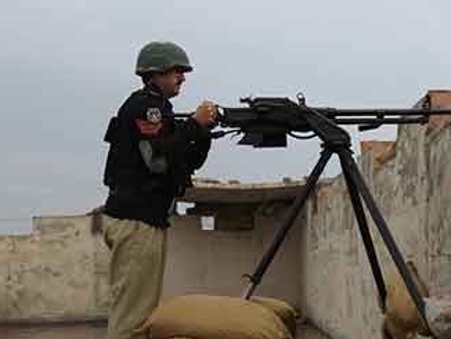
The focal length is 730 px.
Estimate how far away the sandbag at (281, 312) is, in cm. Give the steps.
Edges: (253, 296), (294, 337)
Actual size ≈ 30.9 cm
Size in pixels = sqrt((294 - 253)^2 + (337 - 296)^2) = 58 px
Distance from the camera = focal length * actual size / size in pixels = 730 * 30.9 / 58 = 388.9 cm
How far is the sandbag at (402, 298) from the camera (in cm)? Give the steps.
Edges: (408, 260), (404, 332)
Actual size ≈ 37.5 cm
Size in pixels = sqrt((408 - 404)^2 + (332 - 260)^2) = 72 px
Distance from the camera = focal length * actual size / size in pixels = 730 * 37.5 / 72 = 380.2 cm
